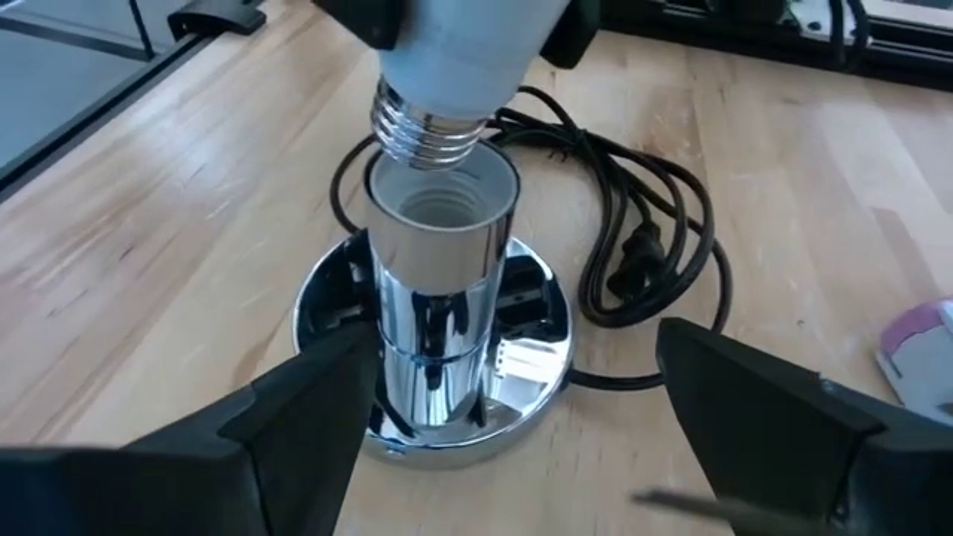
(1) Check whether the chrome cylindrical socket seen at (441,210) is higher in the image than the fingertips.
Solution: yes
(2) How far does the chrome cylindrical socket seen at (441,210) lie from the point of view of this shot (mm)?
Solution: 113mm
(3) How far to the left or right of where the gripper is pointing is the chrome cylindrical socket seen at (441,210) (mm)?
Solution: left: 19mm
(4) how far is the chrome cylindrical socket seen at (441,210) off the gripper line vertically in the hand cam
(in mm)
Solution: up: 29mm
